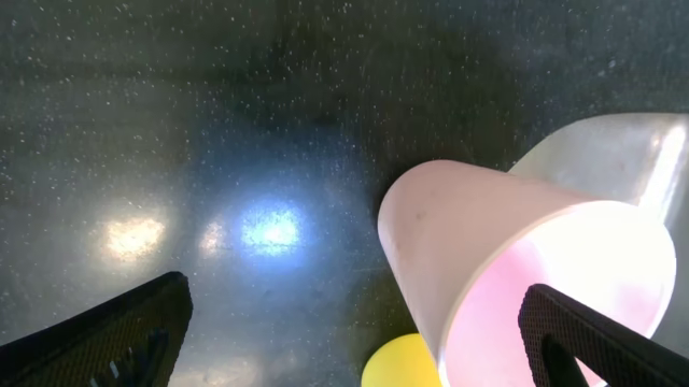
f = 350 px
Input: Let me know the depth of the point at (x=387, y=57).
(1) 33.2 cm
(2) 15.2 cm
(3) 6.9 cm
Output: (2) 15.2 cm
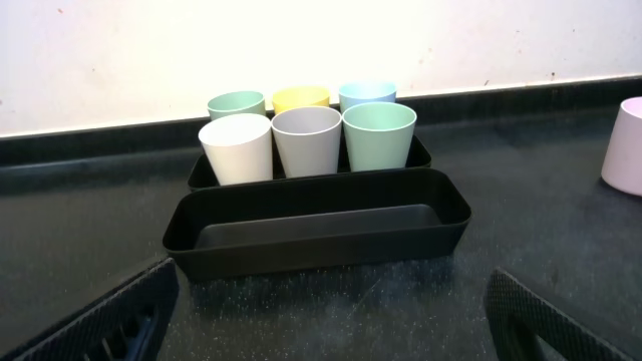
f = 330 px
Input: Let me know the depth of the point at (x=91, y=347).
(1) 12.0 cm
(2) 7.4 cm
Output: (2) 7.4 cm
